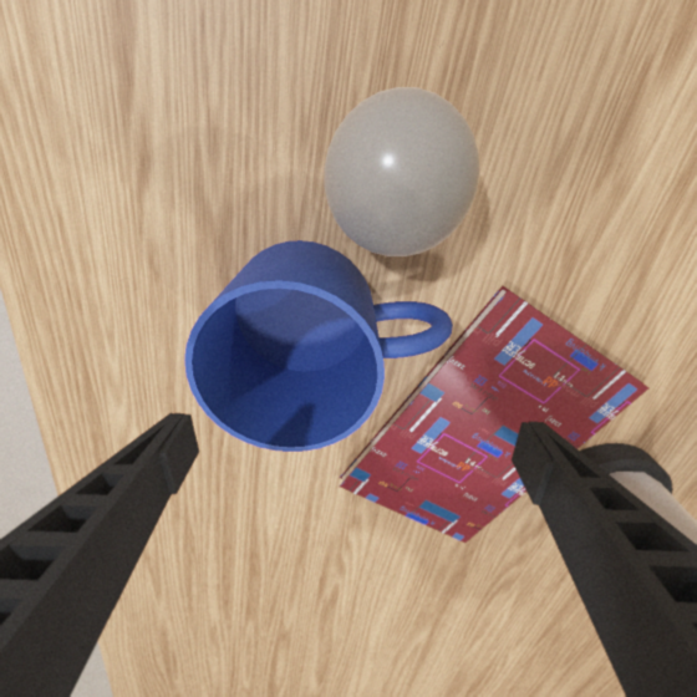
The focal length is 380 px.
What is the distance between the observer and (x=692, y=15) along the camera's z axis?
167 millimetres

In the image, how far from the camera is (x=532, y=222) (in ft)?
0.678

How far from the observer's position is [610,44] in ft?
0.561

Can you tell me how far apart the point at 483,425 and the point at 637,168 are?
16.9 centimetres

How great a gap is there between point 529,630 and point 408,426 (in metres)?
0.320

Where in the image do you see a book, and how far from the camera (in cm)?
(481, 416), 25.6 cm

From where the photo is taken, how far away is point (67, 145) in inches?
7.41

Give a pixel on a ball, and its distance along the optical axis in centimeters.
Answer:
(401, 172), 13.5 centimeters

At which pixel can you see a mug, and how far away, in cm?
[299, 349], 23.7 cm

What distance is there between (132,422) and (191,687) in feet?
1.320

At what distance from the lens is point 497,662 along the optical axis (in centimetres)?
43.0

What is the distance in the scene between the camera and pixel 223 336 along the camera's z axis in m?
0.203

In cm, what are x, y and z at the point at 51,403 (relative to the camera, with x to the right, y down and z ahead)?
(-20.6, 3.8, 26.1)

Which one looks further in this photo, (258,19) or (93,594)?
(258,19)

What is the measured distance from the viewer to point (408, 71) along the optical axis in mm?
175

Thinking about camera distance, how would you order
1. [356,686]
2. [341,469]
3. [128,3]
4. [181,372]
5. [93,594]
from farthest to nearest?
[356,686]
[341,469]
[181,372]
[128,3]
[93,594]

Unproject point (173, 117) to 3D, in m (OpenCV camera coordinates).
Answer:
(-0.085, -0.113, 0.183)

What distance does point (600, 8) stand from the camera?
0.165 m

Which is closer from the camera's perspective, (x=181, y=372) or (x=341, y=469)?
(x=181, y=372)

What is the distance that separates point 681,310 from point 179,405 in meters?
0.330
